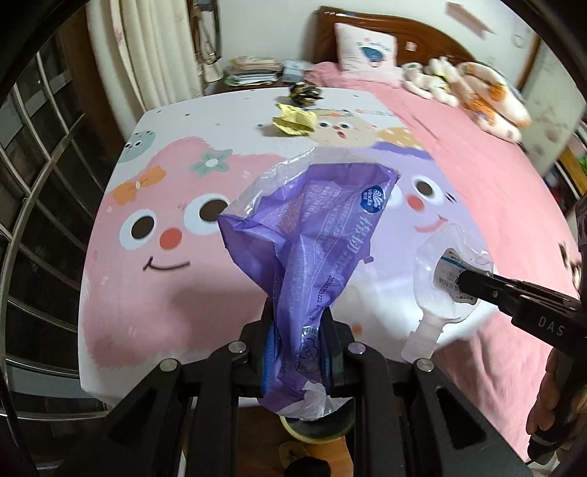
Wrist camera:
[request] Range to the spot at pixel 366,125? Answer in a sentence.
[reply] The image puts the spot at pixel 366,125 at a depth of 426 millimeters.
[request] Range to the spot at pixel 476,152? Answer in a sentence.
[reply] The image puts the spot at pixel 476,152 at a depth of 725 millimeters.
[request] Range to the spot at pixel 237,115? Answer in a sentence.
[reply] The image puts the spot at pixel 237,115 at a depth of 417 millimeters.
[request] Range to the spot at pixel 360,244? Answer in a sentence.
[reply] The image puts the spot at pixel 360,244 at a depth of 93 millimeters.
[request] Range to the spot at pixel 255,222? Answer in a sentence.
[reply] The image puts the spot at pixel 255,222 at a depth of 92 millimeters.
